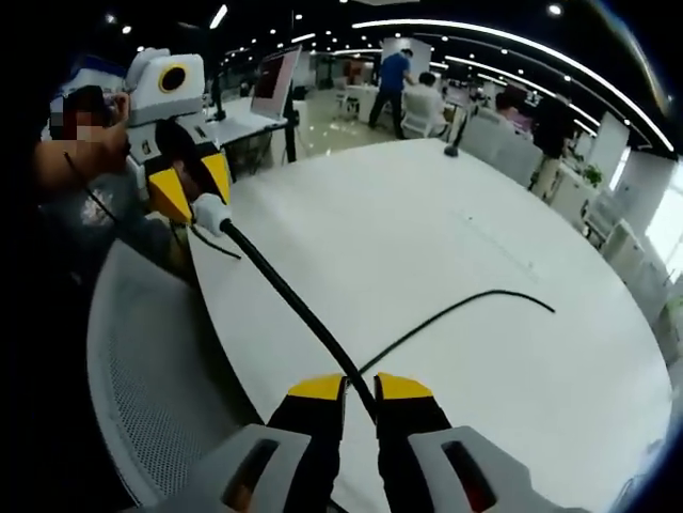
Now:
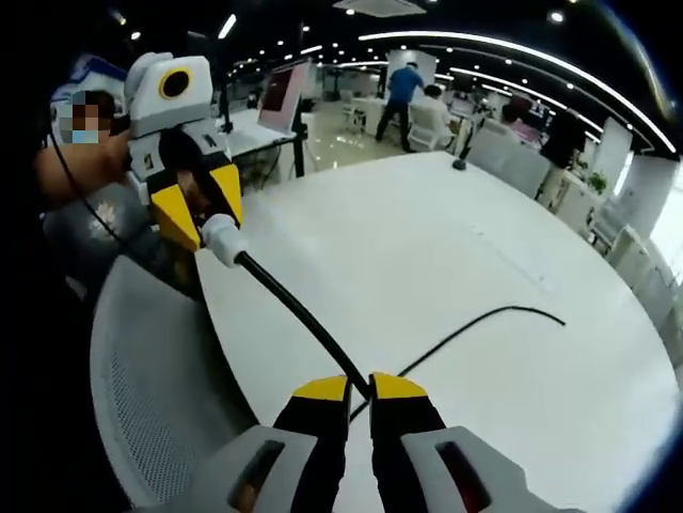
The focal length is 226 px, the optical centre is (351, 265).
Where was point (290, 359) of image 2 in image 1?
[282, 340]
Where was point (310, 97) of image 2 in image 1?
[303, 85]
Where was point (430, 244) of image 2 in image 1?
[420, 228]
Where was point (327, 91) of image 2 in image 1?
[320, 78]
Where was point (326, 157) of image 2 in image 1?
[319, 144]
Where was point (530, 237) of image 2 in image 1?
[521, 225]
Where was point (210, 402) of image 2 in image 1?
[205, 385]
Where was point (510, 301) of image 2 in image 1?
[497, 286]
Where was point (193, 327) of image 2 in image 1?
[187, 312]
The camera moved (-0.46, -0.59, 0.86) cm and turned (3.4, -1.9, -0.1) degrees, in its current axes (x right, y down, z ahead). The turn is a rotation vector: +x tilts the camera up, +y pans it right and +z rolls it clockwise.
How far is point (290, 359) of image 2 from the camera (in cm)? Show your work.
Match in image 1: (282, 340)
Lens distortion: too large to triangulate
Estimated depth ≈ 28.1 cm
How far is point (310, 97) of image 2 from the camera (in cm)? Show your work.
Match in image 1: (303, 85)
Lens distortion: too large to triangulate
Estimated depth ≈ 454.1 cm
